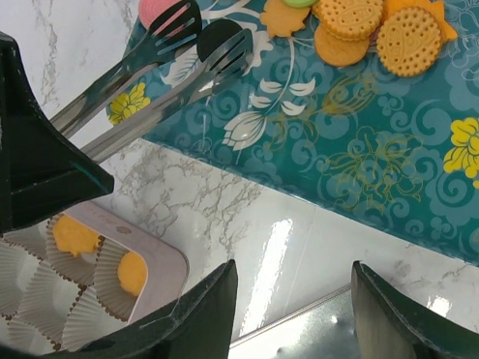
If the gripper pulled the round orange cookie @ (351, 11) sideways toward itself, which way would the round orange cookie slide, left or right, from the camera's view? -> Left
Pulling the tray @ (353, 139) to centre it in the picture: is the trailing edge its left or right side? -> Right
